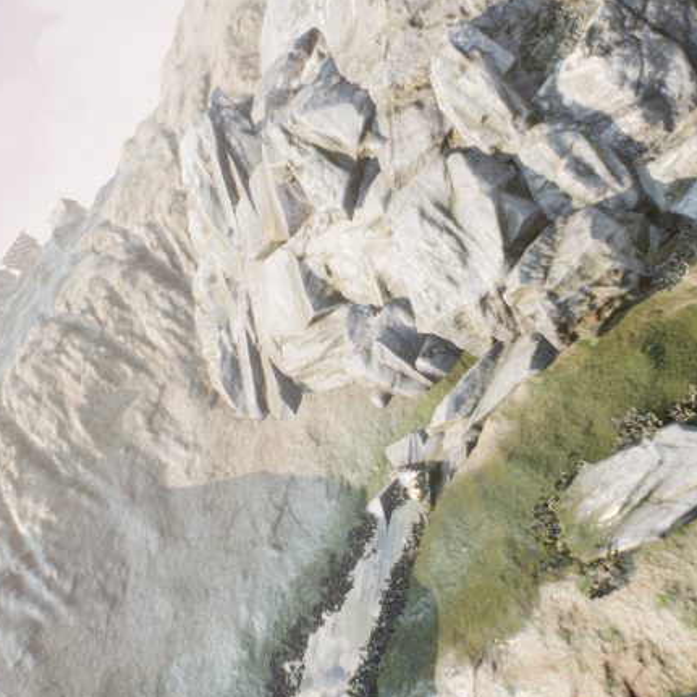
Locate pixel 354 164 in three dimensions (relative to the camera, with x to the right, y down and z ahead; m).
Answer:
(0.19, -7.52, 21.34)

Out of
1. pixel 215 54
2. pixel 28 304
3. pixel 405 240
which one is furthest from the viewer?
pixel 28 304

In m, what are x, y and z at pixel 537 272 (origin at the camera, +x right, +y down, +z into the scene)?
(5.39, -2.18, 15.36)

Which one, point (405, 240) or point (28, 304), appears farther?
point (28, 304)

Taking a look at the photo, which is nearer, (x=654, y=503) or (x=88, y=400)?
(x=654, y=503)

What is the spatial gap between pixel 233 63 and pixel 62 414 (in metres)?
29.5

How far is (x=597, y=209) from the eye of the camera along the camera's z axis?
15.5 metres

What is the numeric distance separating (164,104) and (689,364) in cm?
6023

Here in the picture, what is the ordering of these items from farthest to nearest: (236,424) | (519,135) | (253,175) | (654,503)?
(236,424) → (253,175) → (519,135) → (654,503)

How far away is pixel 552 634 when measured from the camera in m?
10.9

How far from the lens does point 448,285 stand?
59.3ft

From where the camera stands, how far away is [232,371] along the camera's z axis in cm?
2898

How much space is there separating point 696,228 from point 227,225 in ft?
70.3

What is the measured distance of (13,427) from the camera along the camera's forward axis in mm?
39764

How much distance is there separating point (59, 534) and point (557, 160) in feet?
104

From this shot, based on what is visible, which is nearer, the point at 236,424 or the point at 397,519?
the point at 397,519

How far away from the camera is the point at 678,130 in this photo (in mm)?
14888

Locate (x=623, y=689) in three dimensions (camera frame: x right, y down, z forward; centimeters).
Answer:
(469, 588, 917)

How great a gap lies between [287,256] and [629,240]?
1491cm

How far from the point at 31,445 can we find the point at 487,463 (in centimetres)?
3530

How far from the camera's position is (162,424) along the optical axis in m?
31.3

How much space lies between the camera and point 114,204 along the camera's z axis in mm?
50462

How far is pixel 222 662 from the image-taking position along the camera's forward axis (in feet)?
67.7
